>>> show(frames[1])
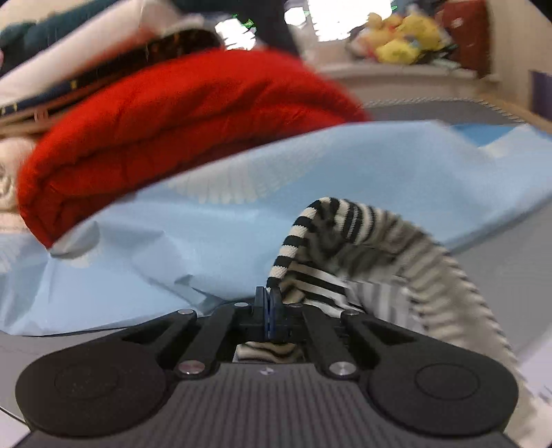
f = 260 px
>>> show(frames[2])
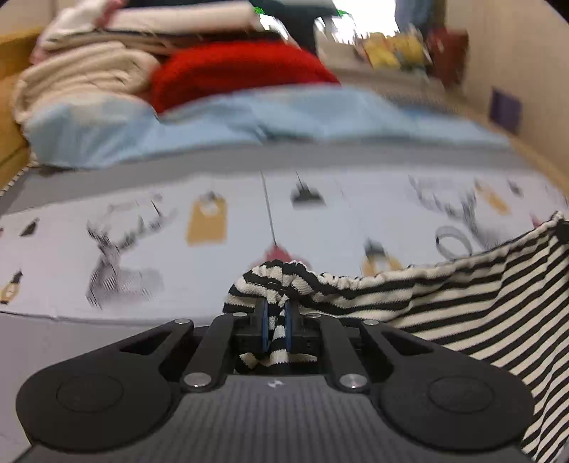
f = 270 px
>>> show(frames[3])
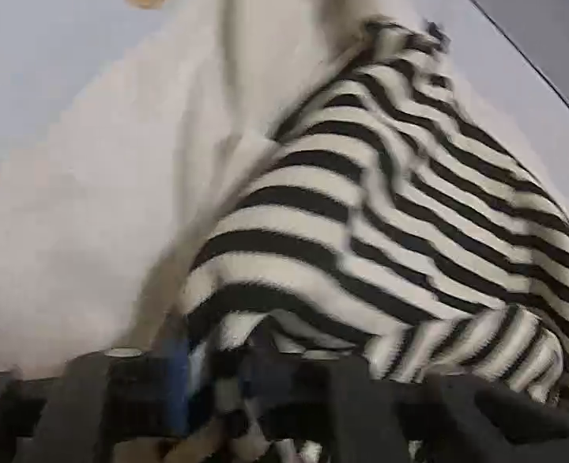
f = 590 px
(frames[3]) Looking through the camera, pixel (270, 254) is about 177 mm away.
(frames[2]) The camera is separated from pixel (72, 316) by 260 mm.
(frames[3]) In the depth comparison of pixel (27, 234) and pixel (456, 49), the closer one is pixel (27, 234).
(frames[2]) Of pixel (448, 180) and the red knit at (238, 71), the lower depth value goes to pixel (448, 180).
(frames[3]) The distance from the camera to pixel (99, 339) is 187 mm.
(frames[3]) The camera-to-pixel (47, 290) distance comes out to 181 mm.
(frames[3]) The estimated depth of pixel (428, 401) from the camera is 92 mm.
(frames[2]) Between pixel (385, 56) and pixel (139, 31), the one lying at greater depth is pixel (385, 56).
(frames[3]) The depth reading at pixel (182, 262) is 210 mm.
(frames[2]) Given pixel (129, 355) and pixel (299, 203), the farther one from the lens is pixel (299, 203).
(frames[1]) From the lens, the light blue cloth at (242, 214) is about 267 mm away.
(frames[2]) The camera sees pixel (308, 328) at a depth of 103 mm.
